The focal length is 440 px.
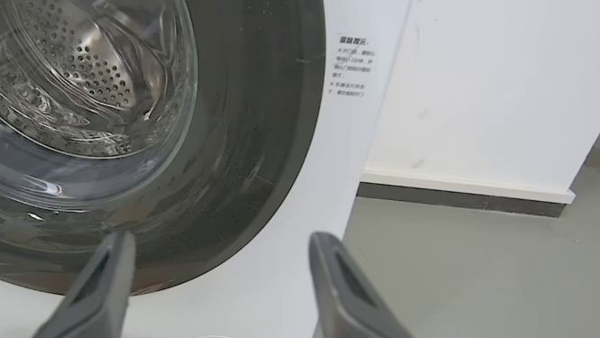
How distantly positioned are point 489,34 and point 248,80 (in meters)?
0.76

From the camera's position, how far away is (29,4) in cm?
38.2

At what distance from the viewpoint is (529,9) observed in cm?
93.9

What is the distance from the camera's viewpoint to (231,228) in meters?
0.40

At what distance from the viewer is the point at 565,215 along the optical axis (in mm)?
1175

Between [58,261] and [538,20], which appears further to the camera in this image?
[538,20]

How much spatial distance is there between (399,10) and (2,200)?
16.06 inches

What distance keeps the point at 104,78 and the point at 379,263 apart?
2.216ft

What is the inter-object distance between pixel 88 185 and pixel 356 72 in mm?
279

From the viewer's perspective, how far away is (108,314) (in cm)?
8.4

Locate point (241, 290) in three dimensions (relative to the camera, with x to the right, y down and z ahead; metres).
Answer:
(-0.067, 0.141, 0.505)

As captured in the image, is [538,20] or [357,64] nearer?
[357,64]

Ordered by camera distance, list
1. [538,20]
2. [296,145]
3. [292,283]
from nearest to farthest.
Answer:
[296,145]
[292,283]
[538,20]

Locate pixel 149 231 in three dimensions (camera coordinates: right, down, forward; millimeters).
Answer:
(-149, 60, 419)

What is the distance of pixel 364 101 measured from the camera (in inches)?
15.54

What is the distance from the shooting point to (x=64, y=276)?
43.2 cm

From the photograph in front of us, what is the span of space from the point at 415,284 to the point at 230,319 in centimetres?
47.1

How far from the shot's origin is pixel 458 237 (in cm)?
104.0

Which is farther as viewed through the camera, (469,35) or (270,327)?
(469,35)

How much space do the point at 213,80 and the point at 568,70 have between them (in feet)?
2.90

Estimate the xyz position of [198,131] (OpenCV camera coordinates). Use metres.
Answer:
(-0.088, -0.033, 0.382)

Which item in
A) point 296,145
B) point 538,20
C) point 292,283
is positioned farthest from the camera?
point 538,20

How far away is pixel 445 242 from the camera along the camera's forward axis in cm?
102.1
